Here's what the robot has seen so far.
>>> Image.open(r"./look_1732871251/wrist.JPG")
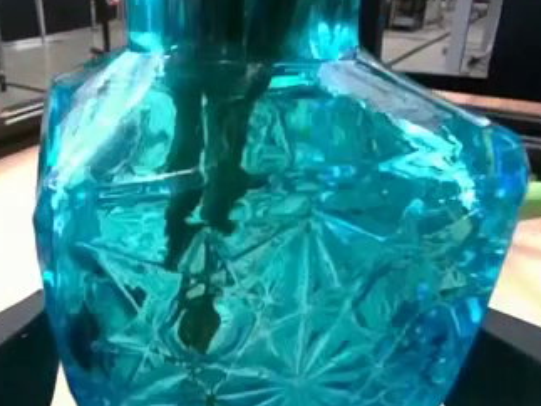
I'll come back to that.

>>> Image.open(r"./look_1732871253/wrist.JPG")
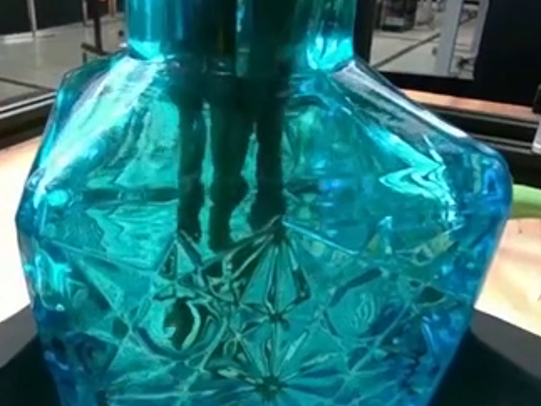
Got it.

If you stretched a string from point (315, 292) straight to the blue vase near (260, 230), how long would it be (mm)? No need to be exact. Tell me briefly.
I'd say 12 millimeters.
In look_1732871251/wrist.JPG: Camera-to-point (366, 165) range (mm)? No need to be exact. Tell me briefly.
About 74 millimeters.
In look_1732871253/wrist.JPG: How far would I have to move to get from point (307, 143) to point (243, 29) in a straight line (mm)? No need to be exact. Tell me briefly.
Around 17 millimeters, point to point.
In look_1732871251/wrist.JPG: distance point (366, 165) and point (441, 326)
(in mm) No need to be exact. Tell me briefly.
Close to 28 millimeters.
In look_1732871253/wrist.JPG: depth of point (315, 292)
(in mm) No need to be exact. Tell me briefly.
Point (315, 292) sits about 76 millimeters away.
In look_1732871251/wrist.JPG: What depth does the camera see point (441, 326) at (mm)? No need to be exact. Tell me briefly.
About 84 millimeters.
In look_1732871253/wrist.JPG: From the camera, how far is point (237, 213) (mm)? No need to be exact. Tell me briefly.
71 millimeters from the camera.
